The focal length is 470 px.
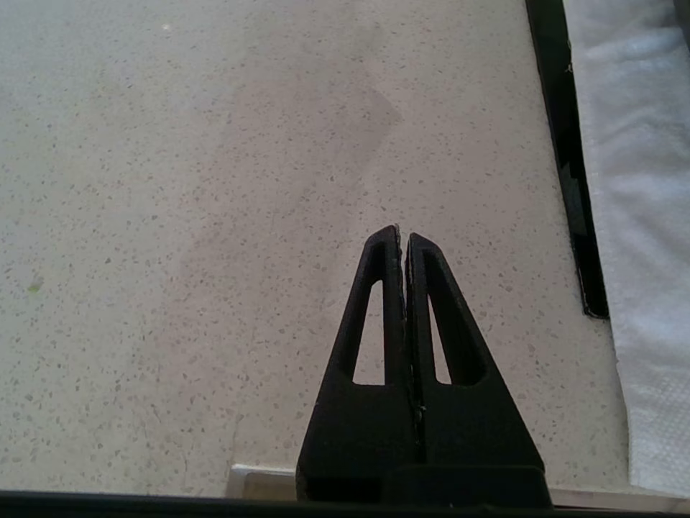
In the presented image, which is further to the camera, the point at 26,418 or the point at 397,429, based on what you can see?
the point at 26,418

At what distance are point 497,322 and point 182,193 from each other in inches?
9.41

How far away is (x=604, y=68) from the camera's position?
356 millimetres

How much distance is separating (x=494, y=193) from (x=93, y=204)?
0.292 m

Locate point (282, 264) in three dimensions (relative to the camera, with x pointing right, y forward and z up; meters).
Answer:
(-0.042, 0.316, -0.004)

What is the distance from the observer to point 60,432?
0.283 metres

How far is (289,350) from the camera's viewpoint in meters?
0.297

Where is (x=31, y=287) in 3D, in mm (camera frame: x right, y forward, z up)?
(-216, 322, -20)

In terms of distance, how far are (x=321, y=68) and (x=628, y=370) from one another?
0.318m

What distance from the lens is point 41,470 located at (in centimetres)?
27.5

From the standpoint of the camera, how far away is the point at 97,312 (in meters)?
0.312

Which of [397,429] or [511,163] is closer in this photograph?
[397,429]

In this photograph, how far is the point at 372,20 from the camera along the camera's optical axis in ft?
1.358

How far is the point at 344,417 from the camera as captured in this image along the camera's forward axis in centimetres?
7.9

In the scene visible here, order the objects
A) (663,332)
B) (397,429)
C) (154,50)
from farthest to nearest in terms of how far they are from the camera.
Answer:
(154,50)
(663,332)
(397,429)

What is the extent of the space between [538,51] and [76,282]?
0.395 meters

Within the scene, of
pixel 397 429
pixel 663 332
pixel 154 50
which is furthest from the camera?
pixel 154 50

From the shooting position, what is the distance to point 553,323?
0.943 ft

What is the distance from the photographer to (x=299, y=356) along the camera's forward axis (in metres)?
0.295

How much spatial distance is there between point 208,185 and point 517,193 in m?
0.223

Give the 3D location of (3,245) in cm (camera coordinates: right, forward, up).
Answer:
(-24.7, 33.8, 1.0)

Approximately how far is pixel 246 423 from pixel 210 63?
300 millimetres
